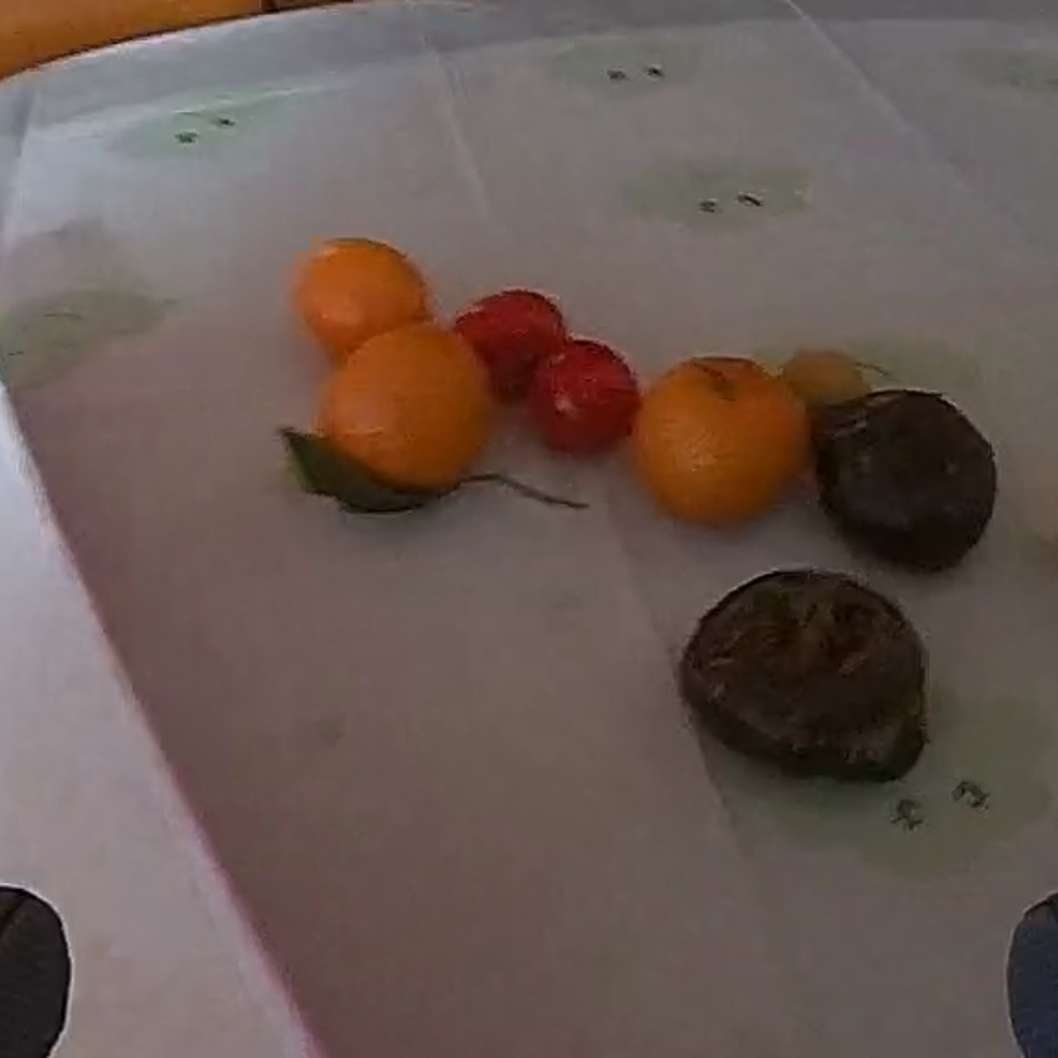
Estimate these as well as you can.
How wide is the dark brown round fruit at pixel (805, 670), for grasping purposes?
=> 0.048m
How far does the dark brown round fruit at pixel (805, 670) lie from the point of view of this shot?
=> 0.206m
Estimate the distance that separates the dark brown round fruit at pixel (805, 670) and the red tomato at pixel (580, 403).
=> 0.091m
